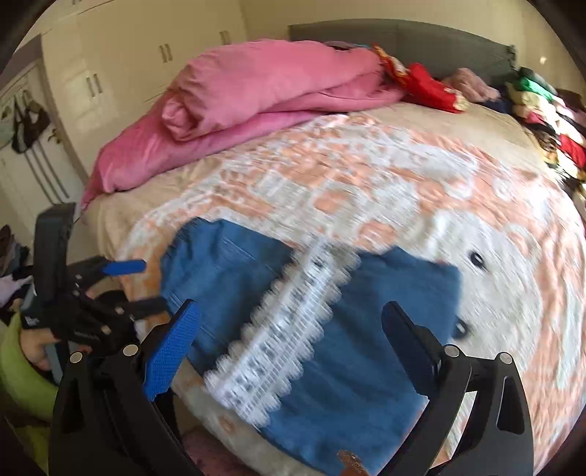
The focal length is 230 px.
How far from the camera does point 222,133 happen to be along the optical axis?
1.806ft

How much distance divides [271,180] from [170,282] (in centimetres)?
26.0

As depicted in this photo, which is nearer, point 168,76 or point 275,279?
point 275,279

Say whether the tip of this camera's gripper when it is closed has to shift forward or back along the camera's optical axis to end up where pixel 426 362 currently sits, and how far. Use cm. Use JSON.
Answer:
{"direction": "back", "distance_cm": 6.7}

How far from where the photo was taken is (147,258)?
0.329m

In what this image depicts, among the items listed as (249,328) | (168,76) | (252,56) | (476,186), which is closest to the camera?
(249,328)

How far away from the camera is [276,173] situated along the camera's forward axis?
418mm

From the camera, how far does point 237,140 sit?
0.585 meters

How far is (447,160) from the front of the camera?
387 millimetres

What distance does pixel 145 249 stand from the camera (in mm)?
340

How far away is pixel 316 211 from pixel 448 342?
246mm

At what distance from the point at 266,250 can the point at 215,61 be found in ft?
1.723

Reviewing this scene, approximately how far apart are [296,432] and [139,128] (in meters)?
0.752

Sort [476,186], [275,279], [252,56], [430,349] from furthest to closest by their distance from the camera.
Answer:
[252,56], [476,186], [275,279], [430,349]

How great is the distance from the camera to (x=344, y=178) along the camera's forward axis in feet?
1.208

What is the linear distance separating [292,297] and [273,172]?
0.287 metres

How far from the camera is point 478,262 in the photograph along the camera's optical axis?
0.221m

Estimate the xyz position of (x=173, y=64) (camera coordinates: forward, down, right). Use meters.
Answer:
(1.404, -1.663, -1.104)

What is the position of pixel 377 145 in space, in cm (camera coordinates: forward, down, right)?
(44.9, -21.5, 19.6)

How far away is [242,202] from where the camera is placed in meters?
0.380

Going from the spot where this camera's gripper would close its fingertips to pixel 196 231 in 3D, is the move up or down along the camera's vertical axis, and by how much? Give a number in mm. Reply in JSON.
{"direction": "up", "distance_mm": 48}

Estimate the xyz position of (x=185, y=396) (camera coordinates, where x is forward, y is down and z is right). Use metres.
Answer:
(0.202, 0.189, -0.128)

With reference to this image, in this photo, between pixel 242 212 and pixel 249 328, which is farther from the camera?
pixel 242 212

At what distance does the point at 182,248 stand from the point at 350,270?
0.190 meters

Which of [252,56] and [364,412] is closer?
[364,412]

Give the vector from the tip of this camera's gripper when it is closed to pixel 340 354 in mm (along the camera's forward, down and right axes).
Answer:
(46, 62, 42)

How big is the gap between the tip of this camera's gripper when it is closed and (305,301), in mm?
77
